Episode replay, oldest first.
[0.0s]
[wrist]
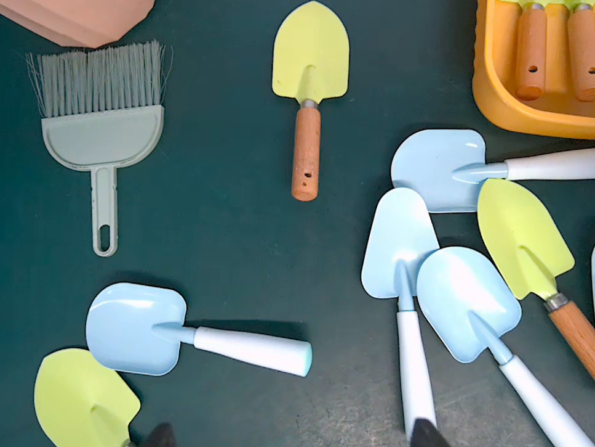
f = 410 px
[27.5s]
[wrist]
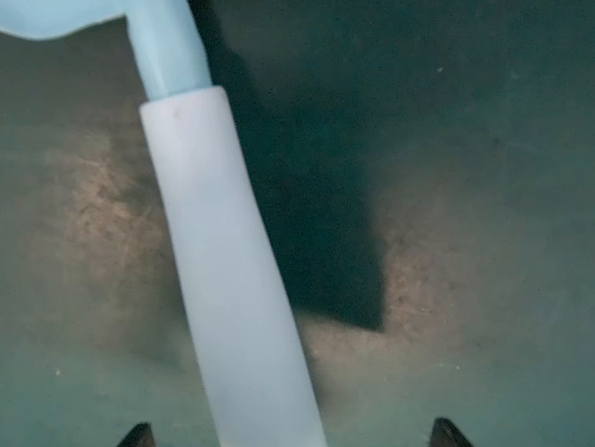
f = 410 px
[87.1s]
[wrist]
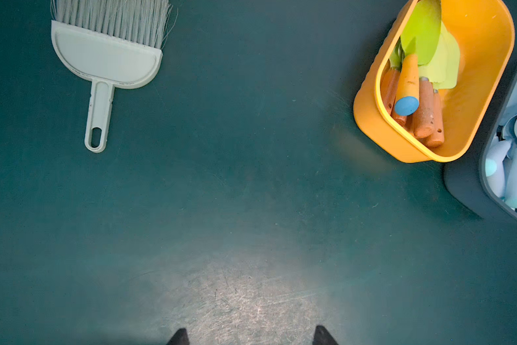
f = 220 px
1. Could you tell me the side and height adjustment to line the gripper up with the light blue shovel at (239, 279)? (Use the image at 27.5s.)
Left by 12 mm / up by 30 mm
